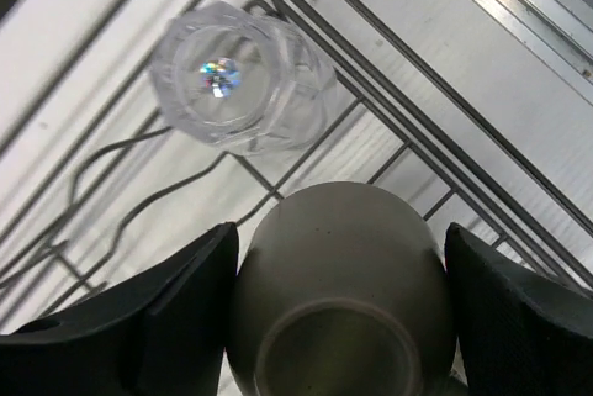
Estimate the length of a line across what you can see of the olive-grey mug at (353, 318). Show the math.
Physical size ≈ 5.6 cm
Edge pixels: (227, 342), (449, 300)
Size in pixels = √((449 - 227)² + (342 - 300)²) = 226 px
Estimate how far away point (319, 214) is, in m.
0.135
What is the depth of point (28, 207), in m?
0.280
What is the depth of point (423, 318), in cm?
11.3
